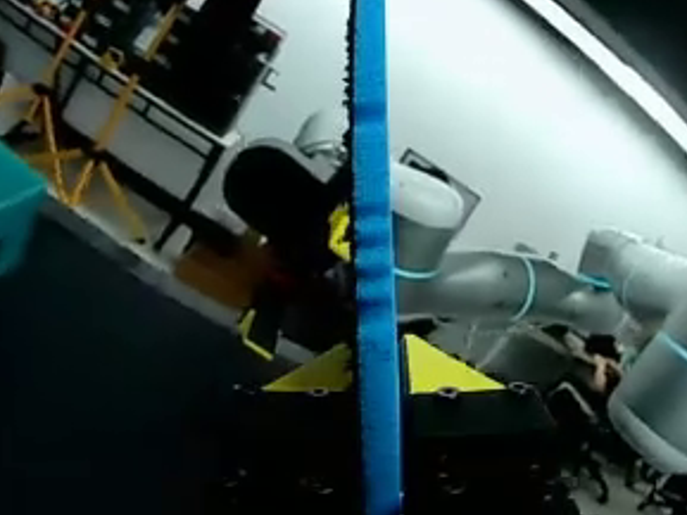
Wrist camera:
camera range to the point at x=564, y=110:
316.4 centimetres
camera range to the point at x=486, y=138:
318.6 centimetres
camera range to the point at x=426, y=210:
54.1 centimetres
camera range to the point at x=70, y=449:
48.5 centimetres
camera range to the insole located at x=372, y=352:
7.8 centimetres
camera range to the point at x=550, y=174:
332.3 centimetres
